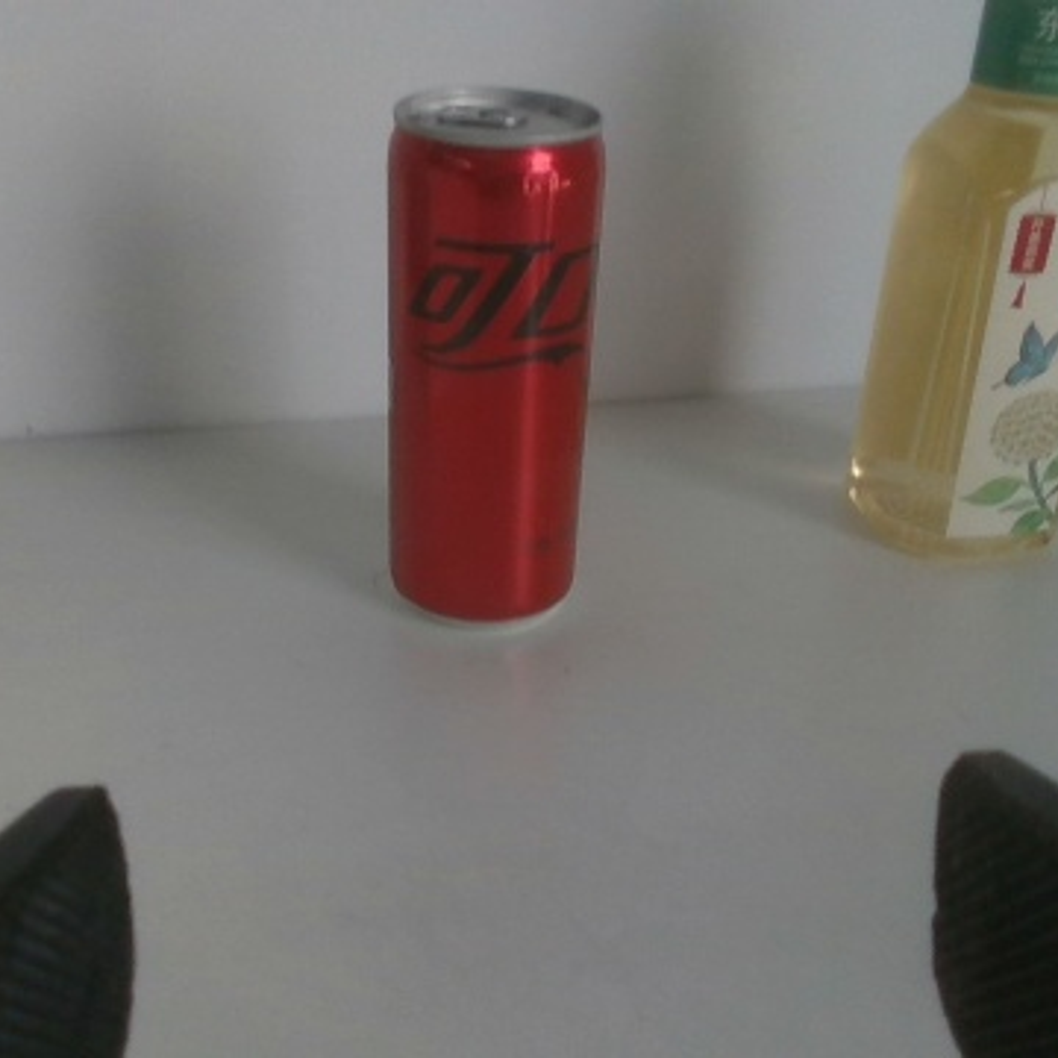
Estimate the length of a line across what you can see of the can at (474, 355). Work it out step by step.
True span: about 5.5 cm
Opposite edges: (392, 355), (589, 355)
Span in the image = 589 - 392 = 197 px
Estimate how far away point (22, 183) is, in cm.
47.0
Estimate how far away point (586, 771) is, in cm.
35.1
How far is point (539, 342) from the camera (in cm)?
35.3
